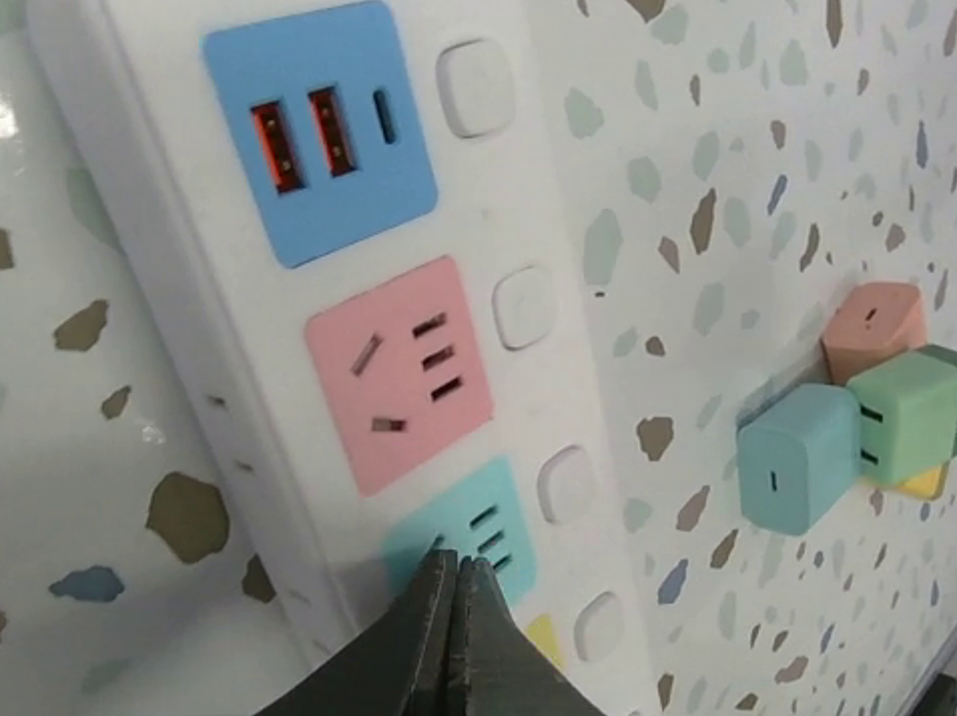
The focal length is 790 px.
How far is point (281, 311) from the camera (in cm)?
12.1
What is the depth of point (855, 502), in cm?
36.8
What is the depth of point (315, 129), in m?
0.120
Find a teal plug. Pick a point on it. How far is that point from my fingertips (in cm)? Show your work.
Where the fingertips would meet: at (457, 569), depth ≈ 14.8 cm
Teal plug: at (797, 452), depth ≈ 27.2 cm
Ahead = object depth - fingertip depth = 27.2 - 14.8 = 12.4 cm
Right of the fingertips ≈ 11.2 cm
Down from the fingertips ≈ -2.0 cm
Straight-line distance = √(ahead² + right² + down²) = √(12.4² + 11.2² + (-2.0)²) = 16.8 cm
